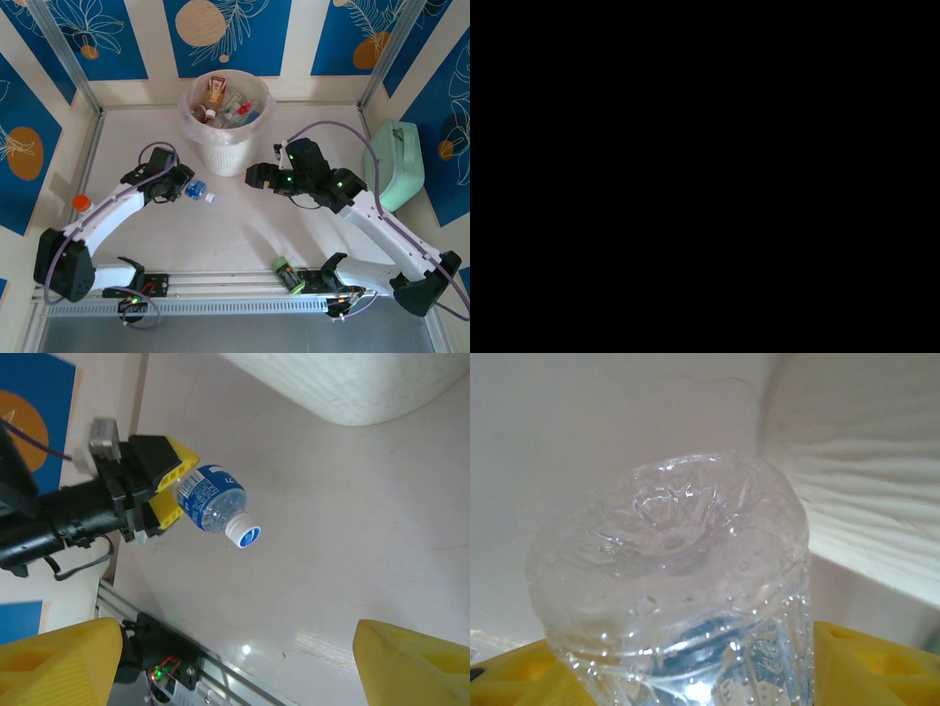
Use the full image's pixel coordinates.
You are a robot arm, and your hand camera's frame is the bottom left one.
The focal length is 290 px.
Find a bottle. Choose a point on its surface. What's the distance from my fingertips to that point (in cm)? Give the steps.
Where the fingertips would meet: pixel (237, 632), depth ≈ 9.4 cm
Bottle: pixel (213, 504), depth ≈ 28.1 cm
Forward = object depth − fingertip depth = 28.1 − 9.4 = 18.7 cm
Right of the fingertips ≈ -2.1 cm
Down from the fingertips ≈ -5.8 cm
Straight-line distance = √(forward² + right² + down²) = √(18.7² + (-2.1)² + (-5.8)²) = 19.7 cm
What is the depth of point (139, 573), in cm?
62.5
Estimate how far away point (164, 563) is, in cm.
56.5
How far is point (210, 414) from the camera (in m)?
0.51
